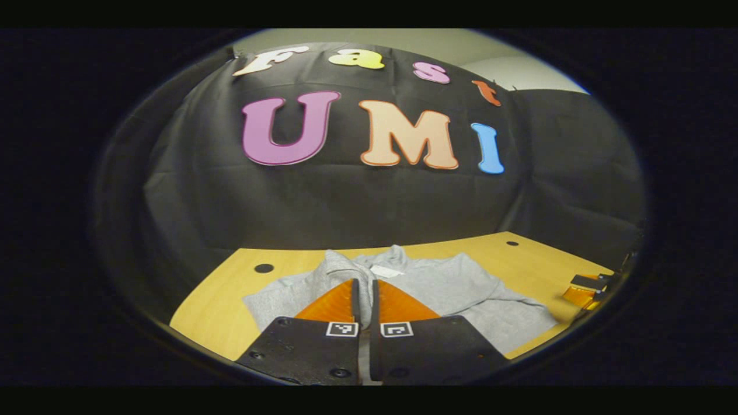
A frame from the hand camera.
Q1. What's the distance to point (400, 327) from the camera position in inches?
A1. 2.5

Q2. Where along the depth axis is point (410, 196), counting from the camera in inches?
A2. 22.6

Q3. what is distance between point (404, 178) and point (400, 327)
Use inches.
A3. 20.6

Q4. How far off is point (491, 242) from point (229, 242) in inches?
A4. 36.2

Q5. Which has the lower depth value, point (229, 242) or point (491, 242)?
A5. point (229, 242)

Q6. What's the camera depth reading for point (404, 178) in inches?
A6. 21.8

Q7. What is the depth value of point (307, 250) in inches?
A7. 21.1

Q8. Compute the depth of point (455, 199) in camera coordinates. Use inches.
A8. 23.7

